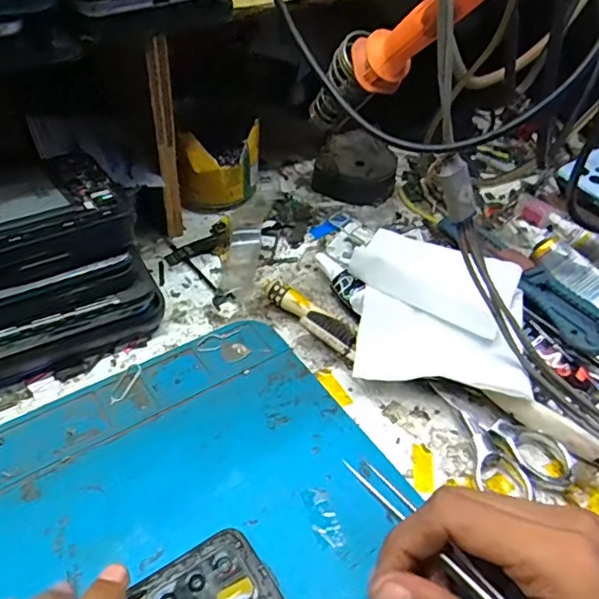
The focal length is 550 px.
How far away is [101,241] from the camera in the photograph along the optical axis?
25.5 centimetres

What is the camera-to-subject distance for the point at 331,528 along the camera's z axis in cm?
24.1

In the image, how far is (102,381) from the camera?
11.34 inches

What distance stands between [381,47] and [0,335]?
250 millimetres

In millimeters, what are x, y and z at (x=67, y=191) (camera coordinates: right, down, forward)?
(-109, -51, 257)

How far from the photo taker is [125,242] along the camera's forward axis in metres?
0.27

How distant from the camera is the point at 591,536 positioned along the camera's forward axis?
18.4 cm

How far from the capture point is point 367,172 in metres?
0.41

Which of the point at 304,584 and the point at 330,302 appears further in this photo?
the point at 330,302

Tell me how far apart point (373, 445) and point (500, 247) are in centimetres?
18.0

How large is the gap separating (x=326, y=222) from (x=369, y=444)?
180 mm

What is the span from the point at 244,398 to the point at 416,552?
0.12m

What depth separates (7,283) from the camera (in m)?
0.24

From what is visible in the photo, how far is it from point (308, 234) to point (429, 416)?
160 mm

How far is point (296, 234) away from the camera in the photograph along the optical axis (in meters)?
0.39

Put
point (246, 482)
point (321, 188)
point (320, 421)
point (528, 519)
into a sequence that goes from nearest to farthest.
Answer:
1. point (528, 519)
2. point (246, 482)
3. point (320, 421)
4. point (321, 188)

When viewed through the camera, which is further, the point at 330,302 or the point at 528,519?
the point at 330,302

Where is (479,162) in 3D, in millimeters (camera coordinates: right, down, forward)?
(156, -119, 475)

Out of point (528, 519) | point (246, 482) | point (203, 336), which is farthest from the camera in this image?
point (203, 336)

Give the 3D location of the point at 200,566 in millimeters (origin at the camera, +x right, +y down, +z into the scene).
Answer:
(-39, 106, 218)

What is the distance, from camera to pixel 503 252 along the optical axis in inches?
14.59

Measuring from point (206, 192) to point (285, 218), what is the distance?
0.06m

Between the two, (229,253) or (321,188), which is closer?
(229,253)
